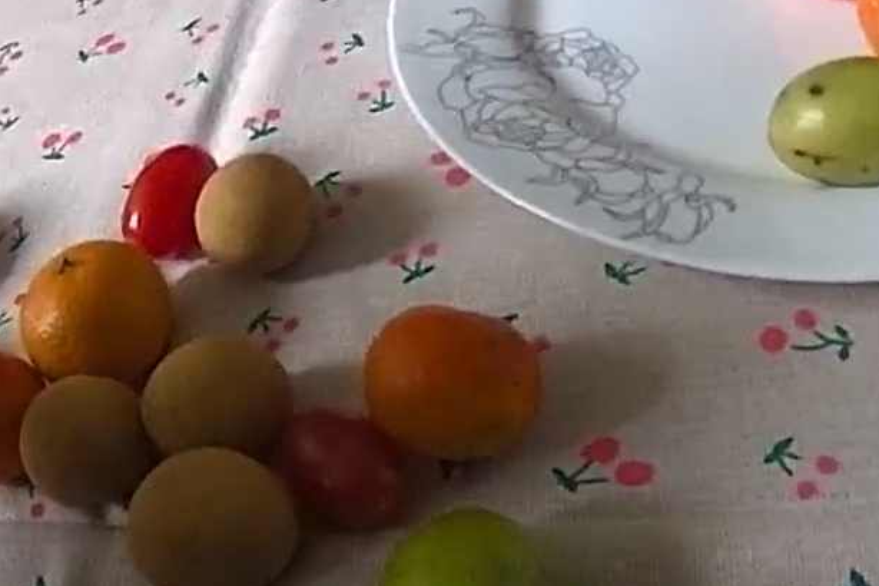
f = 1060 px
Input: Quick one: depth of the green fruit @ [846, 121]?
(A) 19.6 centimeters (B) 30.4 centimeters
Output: A
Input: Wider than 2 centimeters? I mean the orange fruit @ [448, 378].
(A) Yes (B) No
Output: A
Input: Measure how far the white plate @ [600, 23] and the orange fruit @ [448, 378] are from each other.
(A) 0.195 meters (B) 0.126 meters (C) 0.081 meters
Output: B
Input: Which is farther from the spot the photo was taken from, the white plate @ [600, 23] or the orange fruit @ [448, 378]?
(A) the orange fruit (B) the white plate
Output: B
